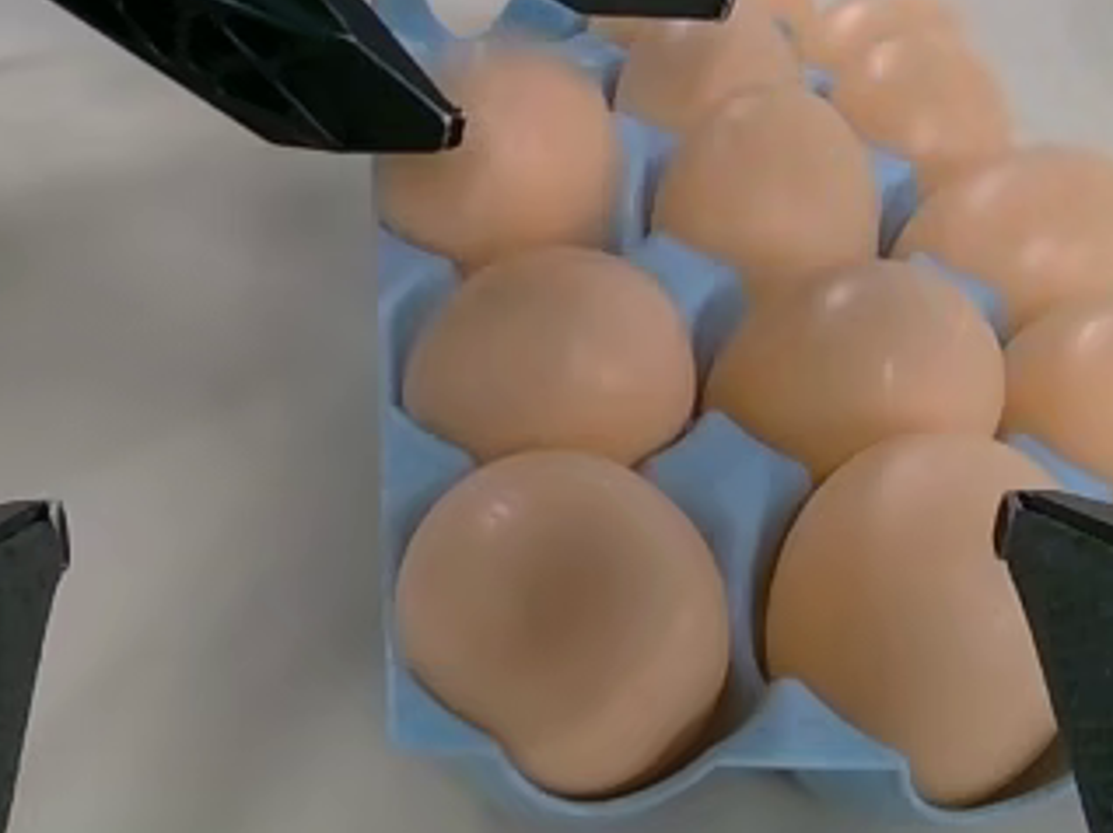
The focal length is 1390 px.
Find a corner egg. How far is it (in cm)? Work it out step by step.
Position in the image: (565, 617)
Edges: (443, 501), (704, 734)
Size in pixels = sqrt((704 - 443)^2 + (734 - 501)^2) = 350 px
Real size ≈ 4.2 cm
Distance from the camera = focal length * real size / size in pixels = 1390 * 4.2 / 350 = 16.7 cm
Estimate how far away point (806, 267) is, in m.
0.239
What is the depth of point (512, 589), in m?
0.161
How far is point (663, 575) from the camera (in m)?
0.166
